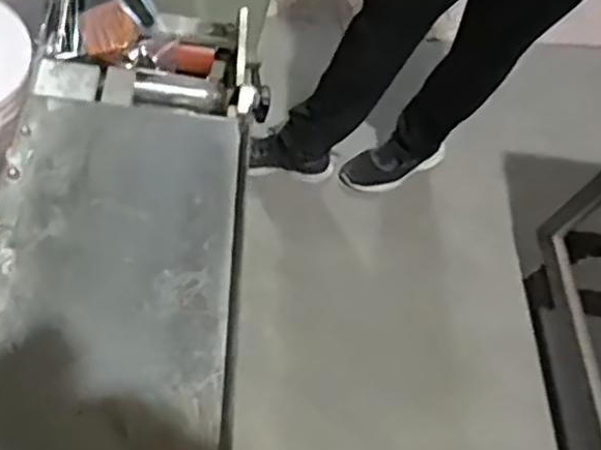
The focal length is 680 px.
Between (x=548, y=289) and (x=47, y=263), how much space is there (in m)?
1.344

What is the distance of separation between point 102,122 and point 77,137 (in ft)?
0.092

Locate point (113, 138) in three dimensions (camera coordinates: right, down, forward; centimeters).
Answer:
(-17.2, -8.0, 61.3)

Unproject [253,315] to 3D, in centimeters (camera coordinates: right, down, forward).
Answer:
(-11.0, 20.1, 152.3)

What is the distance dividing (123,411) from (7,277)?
14.6cm

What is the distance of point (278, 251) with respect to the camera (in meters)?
1.631

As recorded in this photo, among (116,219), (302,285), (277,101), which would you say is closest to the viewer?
(116,219)

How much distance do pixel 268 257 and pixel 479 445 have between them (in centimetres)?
59.0

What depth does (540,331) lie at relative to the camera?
64.35 inches

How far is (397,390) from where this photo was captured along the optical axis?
1.556m

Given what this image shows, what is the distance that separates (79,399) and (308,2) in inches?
67.26

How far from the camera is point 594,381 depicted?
1.493 metres

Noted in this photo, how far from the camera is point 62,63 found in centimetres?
68.0

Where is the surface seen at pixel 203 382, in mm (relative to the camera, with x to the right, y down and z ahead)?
(-75, 121, 514)

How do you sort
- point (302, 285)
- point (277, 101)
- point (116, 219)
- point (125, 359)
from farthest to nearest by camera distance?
point (277, 101) > point (302, 285) > point (116, 219) > point (125, 359)

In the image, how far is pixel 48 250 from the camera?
52.9 centimetres

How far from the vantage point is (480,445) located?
1.527m

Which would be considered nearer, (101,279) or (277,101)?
(101,279)

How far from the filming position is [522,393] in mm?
1571

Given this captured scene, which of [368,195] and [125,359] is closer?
[125,359]

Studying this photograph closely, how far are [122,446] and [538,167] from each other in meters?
1.633

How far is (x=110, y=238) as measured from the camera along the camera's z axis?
552 millimetres

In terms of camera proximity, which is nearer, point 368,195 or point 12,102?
point 12,102
